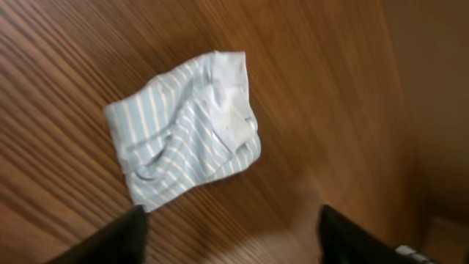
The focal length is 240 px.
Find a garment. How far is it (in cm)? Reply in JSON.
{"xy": [183, 125], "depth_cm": 20.6}
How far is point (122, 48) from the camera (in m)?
0.205
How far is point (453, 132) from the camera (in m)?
0.577
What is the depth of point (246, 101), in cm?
24.9
